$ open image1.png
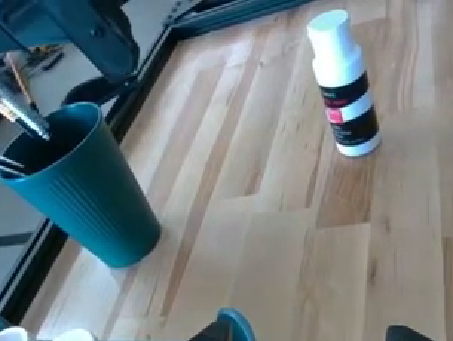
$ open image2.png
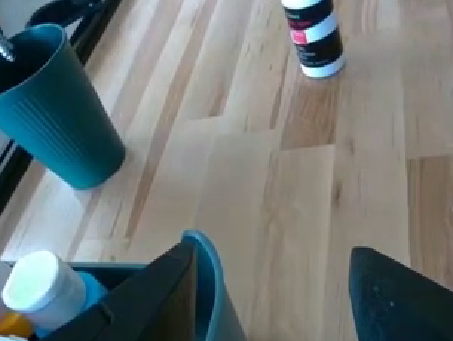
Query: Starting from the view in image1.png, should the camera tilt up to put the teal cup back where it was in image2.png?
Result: no
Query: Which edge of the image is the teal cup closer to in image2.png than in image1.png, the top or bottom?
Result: top
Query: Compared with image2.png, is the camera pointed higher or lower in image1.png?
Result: higher
